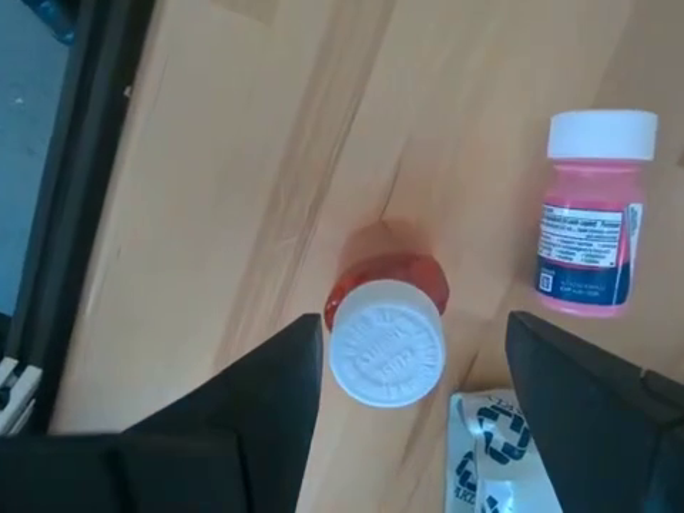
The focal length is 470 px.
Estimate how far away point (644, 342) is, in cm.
21.8
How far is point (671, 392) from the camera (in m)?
0.067
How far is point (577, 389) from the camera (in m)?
0.076
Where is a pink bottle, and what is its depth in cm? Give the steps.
Location: (603, 140)
Edge pixels: (584, 315), (605, 110)
Span in the image = √((605 − 584)² + (315 − 110)²) = 206 px
Actual span ≈ 7.7 cm
Depth = focal length × actual span ÷ span in the image = 470 × 7.7 ÷ 206 = 17.6 cm
